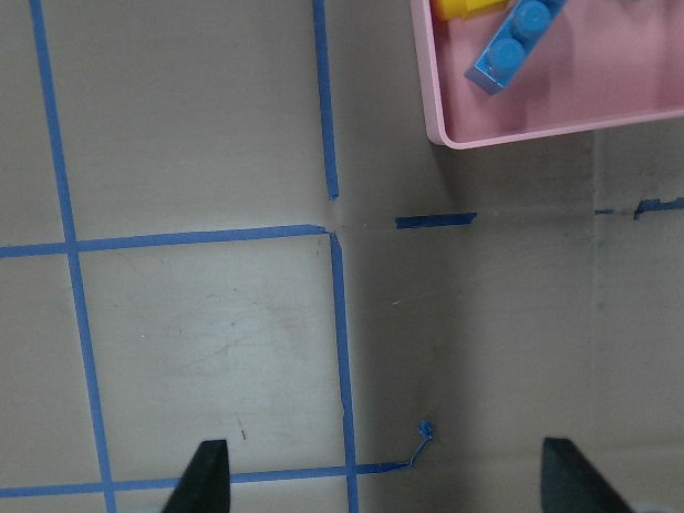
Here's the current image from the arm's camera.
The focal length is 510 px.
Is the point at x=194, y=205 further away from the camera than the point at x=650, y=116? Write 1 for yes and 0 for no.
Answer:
1
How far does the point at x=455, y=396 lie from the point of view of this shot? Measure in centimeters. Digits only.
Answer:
49.1
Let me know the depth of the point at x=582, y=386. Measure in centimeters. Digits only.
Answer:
48.9
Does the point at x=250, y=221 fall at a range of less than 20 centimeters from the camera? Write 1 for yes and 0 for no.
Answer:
0
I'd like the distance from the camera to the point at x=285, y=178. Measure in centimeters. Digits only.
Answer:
46.0
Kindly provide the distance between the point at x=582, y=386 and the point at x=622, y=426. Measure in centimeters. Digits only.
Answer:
5.9
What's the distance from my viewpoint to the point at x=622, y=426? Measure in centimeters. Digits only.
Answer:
49.5
